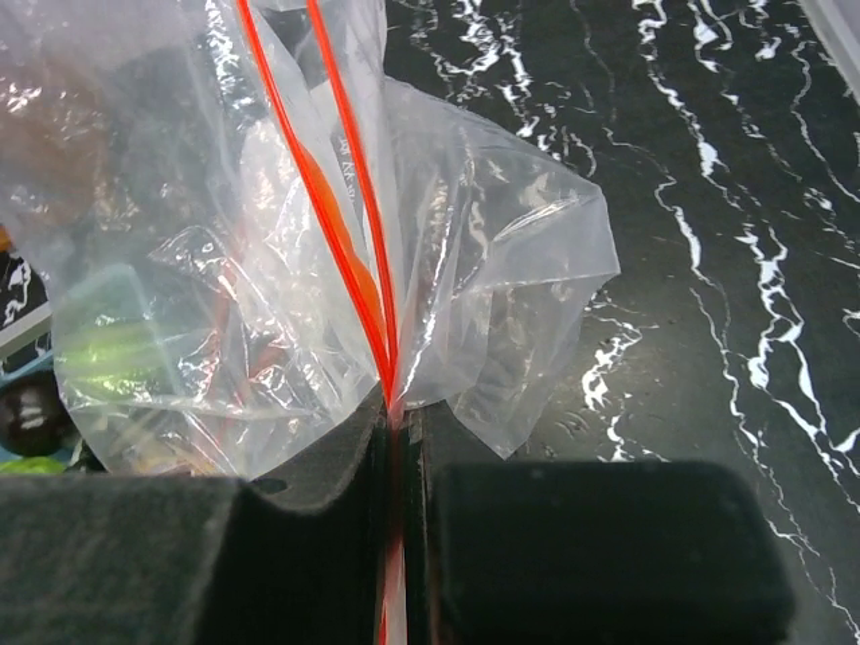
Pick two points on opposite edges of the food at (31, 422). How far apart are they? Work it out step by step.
Physical size ≈ 5.9 cm
Edge pixels: (15, 381), (44, 455)
Apparent size = √((44 - 15)² + (455 - 381)²) = 79 px
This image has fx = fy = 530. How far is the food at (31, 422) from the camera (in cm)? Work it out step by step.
Depth = focal length · physical size / apparent size = 530 · 5.9 / 79 = 39.6 cm
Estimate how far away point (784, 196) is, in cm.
37.2
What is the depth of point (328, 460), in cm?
8.5
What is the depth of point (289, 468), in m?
0.082
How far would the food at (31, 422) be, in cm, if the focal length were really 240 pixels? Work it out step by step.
Depth = focal length · physical size / apparent size = 240 · 5.9 / 79 = 17.9 cm
